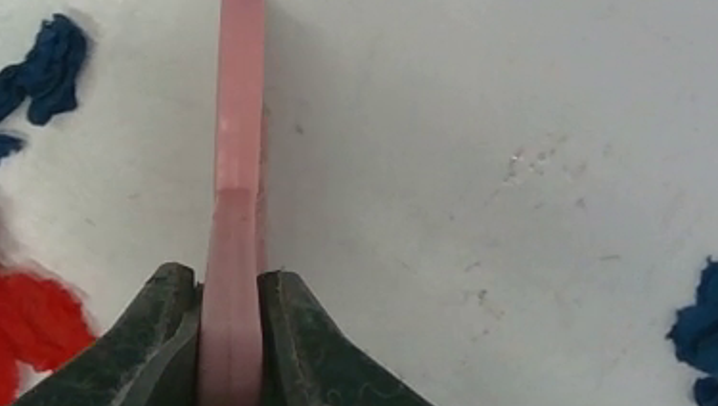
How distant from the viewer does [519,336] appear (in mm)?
323

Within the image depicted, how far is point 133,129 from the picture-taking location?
0.906ft

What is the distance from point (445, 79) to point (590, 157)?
0.062 m

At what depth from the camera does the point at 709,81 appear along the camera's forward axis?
315mm

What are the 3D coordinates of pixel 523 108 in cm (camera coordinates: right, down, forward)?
(5.7, -3.4, 30.3)

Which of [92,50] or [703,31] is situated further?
[703,31]

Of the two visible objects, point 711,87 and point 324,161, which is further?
point 711,87

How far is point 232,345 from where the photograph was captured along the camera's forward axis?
0.117 m

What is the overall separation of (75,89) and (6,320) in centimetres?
8.5

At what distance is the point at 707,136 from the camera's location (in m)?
0.320

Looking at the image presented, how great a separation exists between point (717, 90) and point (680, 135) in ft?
0.066

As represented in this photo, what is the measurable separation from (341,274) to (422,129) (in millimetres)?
59

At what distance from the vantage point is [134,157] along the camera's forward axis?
0.913 feet

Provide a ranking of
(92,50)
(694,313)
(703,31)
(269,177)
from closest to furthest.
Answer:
(92,50), (269,177), (703,31), (694,313)

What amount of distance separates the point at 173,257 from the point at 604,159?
0.520 feet

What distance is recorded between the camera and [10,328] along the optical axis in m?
0.280

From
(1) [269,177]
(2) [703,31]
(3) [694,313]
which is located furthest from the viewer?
(3) [694,313]

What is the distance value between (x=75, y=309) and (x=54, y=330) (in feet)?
0.034

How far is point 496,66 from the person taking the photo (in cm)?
29.8

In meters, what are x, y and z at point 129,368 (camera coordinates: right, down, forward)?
(-0.026, 0.018, 0.090)

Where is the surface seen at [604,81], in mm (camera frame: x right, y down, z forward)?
(85, -43, 307)

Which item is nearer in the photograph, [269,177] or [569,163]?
[269,177]

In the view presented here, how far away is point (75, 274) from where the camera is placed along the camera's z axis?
0.929ft
